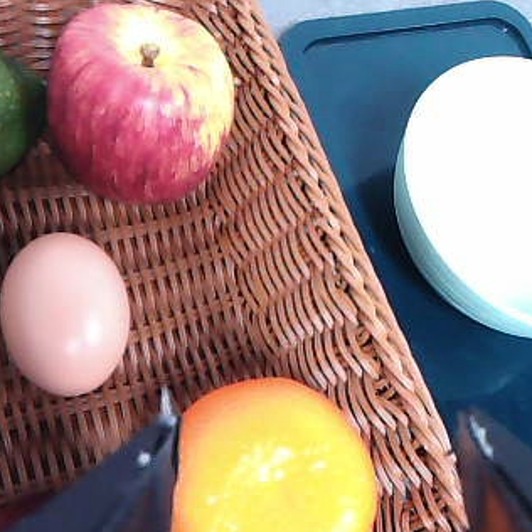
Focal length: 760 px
[request] A point one quarter of the way from the apple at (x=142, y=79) toward the orange fruit at (x=276, y=475) lies on which side of the apple, right or left?
[reply] right
[request] If this picture were rotated 180 degrees, would the orange fruit at (x=276, y=475) end up to the right or left of the apple?
[reply] left
